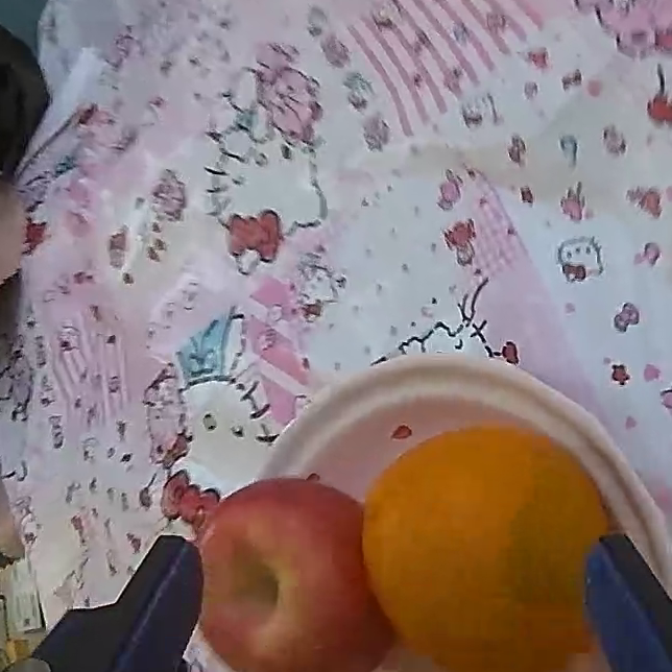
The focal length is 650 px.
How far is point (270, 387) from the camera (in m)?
0.311
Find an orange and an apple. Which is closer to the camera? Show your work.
Orange: pixel (483, 556), depth ≈ 16.3 cm
Apple: pixel (294, 588), depth ≈ 20.1 cm
Depths: 16.3 < 20.1
Closer: orange
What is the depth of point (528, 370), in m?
0.227
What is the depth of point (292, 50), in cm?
34.7
